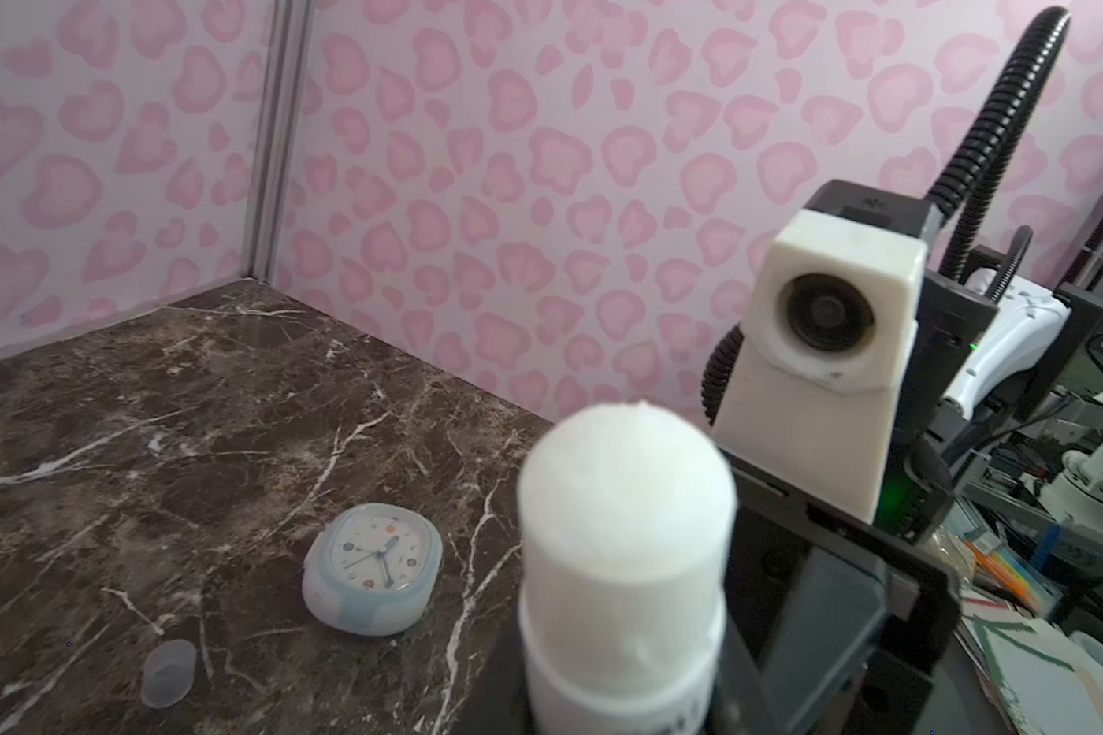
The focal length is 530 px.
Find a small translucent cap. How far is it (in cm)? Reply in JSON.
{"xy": [166, 673], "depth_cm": 33.9}
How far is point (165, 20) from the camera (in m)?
0.55
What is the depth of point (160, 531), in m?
0.41
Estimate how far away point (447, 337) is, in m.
0.81
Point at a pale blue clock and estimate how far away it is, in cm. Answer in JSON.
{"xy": [372, 569], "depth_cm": 42.3}
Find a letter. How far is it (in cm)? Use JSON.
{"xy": [1042, 691], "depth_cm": 60.7}
